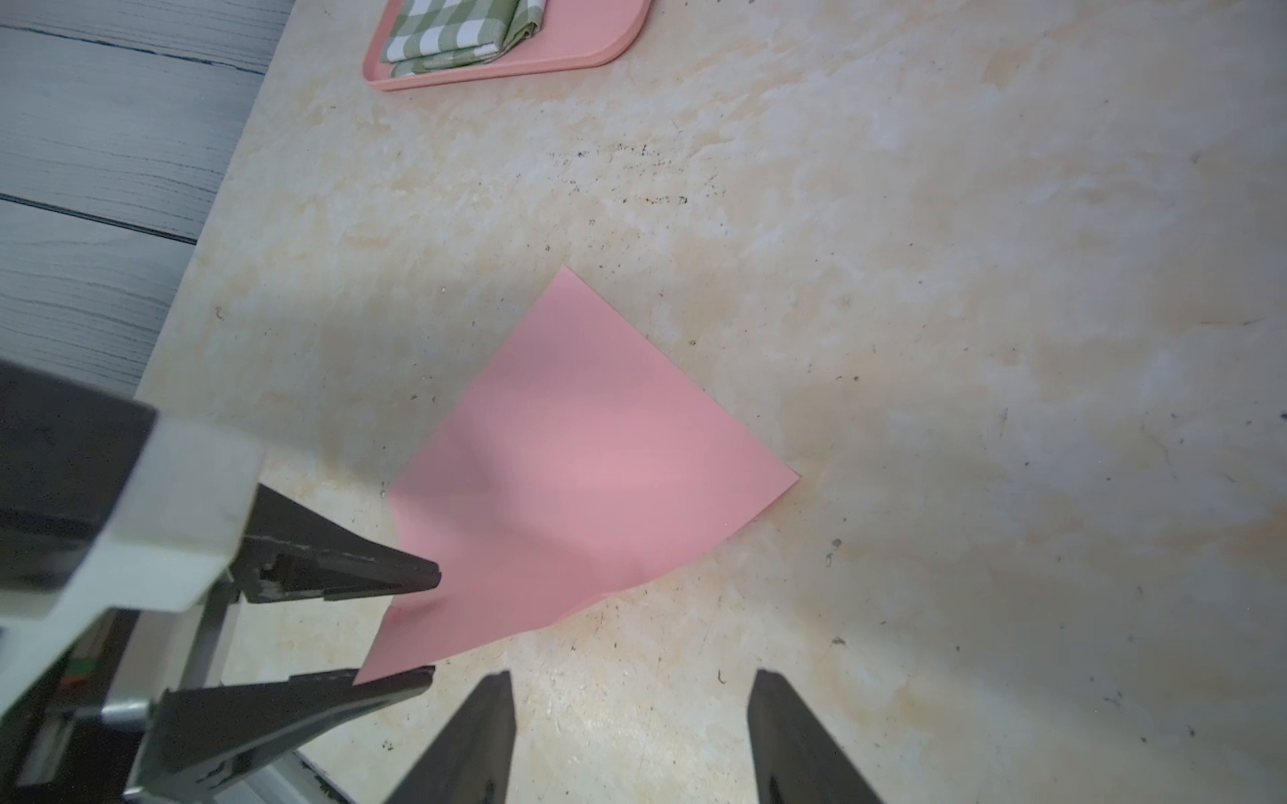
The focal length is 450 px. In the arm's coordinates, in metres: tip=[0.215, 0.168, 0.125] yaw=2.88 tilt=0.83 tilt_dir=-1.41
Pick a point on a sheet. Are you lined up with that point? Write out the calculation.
Sheet: pixel (593, 459)
Where the gripper would land if lowered vertically: (746, 622)
Error right in the image ≈ -0.078 m
Error up in the image ≈ 0.073 m
Image right, in the arm's axes = (cos(yaw), sin(yaw)) = (cos(2.88), sin(2.88)) = (-0.966, 0.259)
Image up, in the arm's axes = (-sin(yaw), cos(yaw)) = (-0.259, -0.966)
Move = error right × image right + error up × image up = -0.078 × (-0.966, 0.259) + 0.073 × (-0.259, -0.966) = (0.056, -0.091) m
New position = tip + move = (0.215, 0.168) + (0.056, -0.091) = (0.271, 0.077) m
Distance to move = √(0.056² + (-0.091)²) = 0.107 m
Lined up (within 0.02 m)? 0.107 ≥ 0.02, so no
